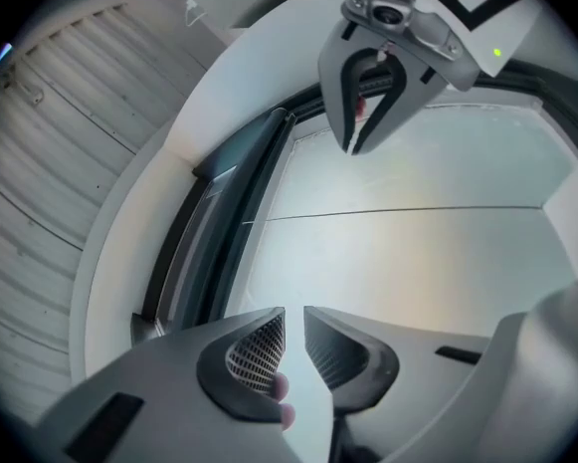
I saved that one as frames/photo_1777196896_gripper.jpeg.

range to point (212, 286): 19.3 cm
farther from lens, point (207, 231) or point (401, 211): Point (207, 231)
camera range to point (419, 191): 17.0 cm
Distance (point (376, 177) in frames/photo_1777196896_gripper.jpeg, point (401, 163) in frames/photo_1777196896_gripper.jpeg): 5.4 cm
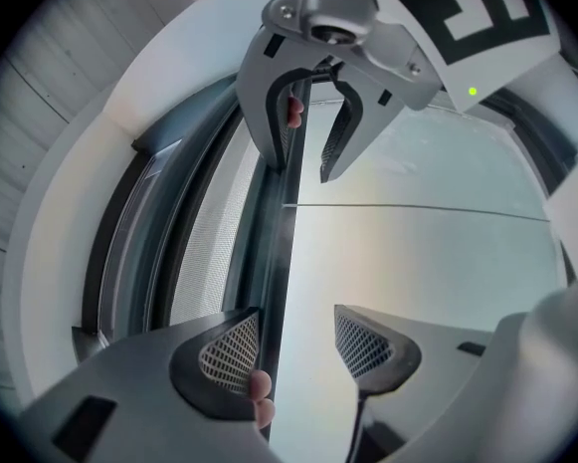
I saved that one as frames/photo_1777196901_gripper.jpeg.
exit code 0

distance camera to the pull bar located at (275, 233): 11.8 cm
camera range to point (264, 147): 11.8 cm
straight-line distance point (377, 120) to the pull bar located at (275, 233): 11.6 cm
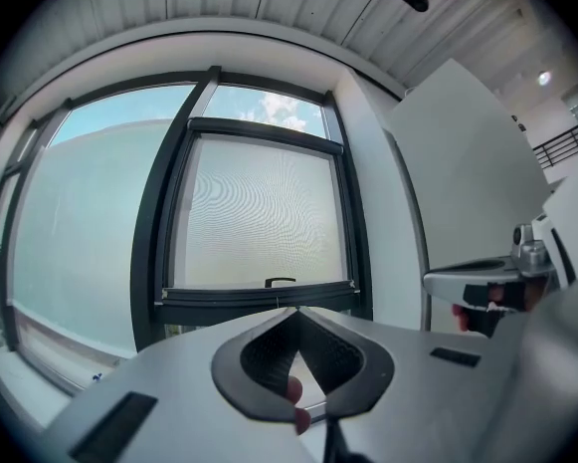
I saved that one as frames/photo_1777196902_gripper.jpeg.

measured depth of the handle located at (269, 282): 58.0 cm
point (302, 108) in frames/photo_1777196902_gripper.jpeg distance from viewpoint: 99.6 cm
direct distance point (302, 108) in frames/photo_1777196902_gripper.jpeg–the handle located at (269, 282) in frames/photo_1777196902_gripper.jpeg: 126.0 cm
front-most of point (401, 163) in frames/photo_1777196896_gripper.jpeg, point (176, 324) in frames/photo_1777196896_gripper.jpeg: Point (176, 324) in frames/photo_1777196896_gripper.jpeg
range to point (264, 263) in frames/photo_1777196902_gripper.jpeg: 62.2 cm
